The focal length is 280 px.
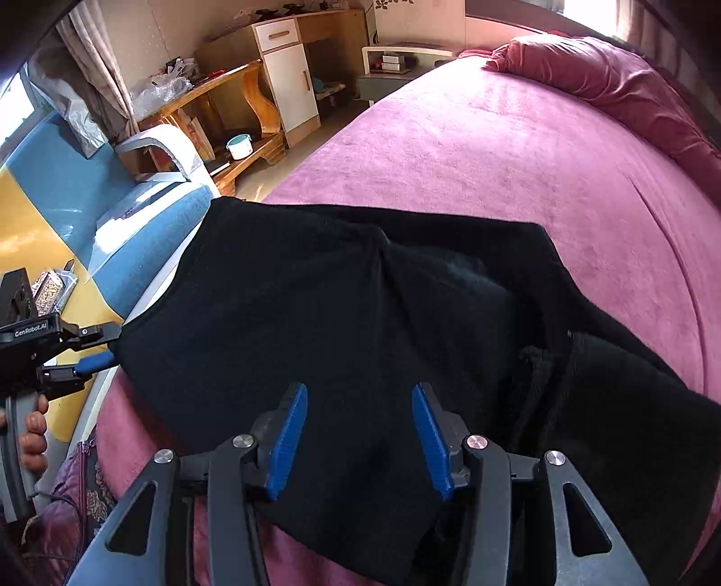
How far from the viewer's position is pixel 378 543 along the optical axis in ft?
0.348

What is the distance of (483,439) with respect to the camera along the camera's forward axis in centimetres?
7.3

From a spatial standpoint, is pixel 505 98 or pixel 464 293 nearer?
pixel 464 293

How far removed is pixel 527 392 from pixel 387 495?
0.286 ft

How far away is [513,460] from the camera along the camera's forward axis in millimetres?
67

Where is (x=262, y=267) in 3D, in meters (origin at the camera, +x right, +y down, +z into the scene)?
(-0.071, -0.037, 0.202)

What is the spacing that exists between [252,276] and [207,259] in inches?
2.34

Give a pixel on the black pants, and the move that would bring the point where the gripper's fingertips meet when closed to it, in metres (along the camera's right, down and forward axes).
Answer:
(343, 316), offset (-0.009, -0.036, 0.044)

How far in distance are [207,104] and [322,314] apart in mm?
1602

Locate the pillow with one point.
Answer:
(600,77)

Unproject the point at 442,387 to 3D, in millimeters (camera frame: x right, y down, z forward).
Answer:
(47, 39, 145)

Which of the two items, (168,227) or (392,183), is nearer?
(392,183)

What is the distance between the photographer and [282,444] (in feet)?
0.255

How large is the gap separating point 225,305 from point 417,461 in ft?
0.542

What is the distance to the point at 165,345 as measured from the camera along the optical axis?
18.2 cm

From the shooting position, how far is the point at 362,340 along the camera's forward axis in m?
0.162

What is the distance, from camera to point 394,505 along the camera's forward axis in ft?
0.384

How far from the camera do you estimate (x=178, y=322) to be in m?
0.191

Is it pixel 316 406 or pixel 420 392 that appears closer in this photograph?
pixel 420 392
